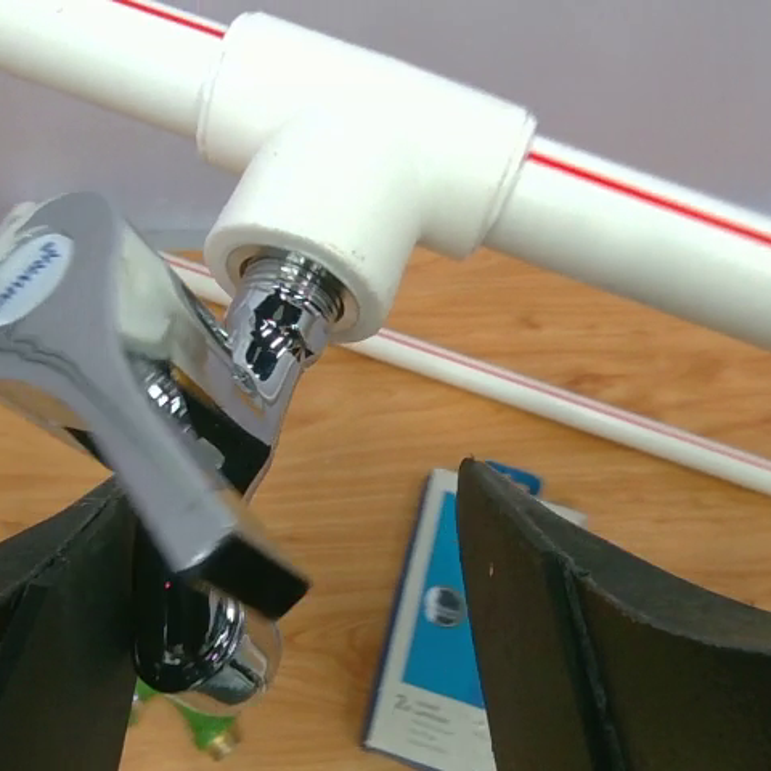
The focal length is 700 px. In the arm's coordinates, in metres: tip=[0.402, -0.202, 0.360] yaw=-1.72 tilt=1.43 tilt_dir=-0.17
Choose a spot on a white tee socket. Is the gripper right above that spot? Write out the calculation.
White tee socket: at (355, 177)
Going straight down, the gripper lands at: (250, 692)
Gap right in the picture ≈ 0.003 m
Gap up in the picture ≈ 0.039 m
Picture right, in the arm's axes = (cos(yaw), sin(yaw)) = (cos(-1.72), sin(-1.72)) = (-0.149, -0.989)
Picture up, in the arm's axes = (-sin(yaw), cos(yaw)) = (0.989, -0.149)
Move = gap right × picture right + gap up × picture up = 0.003 × (-0.149, -0.989) + 0.039 × (0.989, -0.149) = (0.038, -0.009) m
Goal = tip + move = (0.402, -0.202) + (0.038, -0.009) = (0.440, -0.211) m
Length of the move = √(0.038² + (-0.009)²) = 0.039 m
Lined up (within 0.02 m)? 0.039 ≥ 0.02, so no
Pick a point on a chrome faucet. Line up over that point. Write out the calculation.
Chrome faucet: at (106, 370)
Going straight down, the gripper lands at: (250, 692)
Gap right in the picture ≈ -0.029 m
Gap up in the picture ≈ -0.022 m (measured in the arm's xy plane; from this camera angle, the point appears above the landing spot)
Picture right, in the arm's axes = (cos(yaw), sin(yaw)) = (cos(-1.72), sin(-1.72)) = (-0.149, -0.989)
Picture up, in the arm's axes = (-sin(yaw), cos(yaw)) = (0.989, -0.149)
Move = gap right × picture right + gap up × picture up = -0.029 × (-0.149, -0.989) + (-0.022) × (0.989, -0.149) = (-0.017, 0.032) m
Goal = tip + move = (0.402, -0.202) + (-0.017, 0.032) = (0.385, -0.170) m
Length of the move = √((-0.017)² + 0.032²) = 0.036 m
Lined up before the move (within 0.02 m)? 0.036 ≥ 0.02, so no
